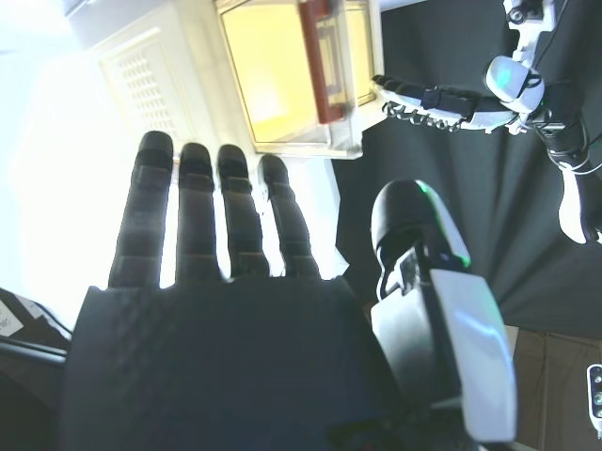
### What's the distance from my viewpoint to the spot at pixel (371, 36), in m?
From the lens, the spot at pixel (371, 36) is about 0.326m away.

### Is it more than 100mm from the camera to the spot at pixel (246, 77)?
yes

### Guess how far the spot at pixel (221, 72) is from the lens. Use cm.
The spot at pixel (221, 72) lies at roughly 20.1cm from the camera.

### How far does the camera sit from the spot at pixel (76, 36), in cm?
The spot at pixel (76, 36) has a depth from the camera of 24.6cm.

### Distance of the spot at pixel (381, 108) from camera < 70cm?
yes

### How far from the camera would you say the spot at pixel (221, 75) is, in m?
Measured from the camera, the spot at pixel (221, 75) is 0.202m away.

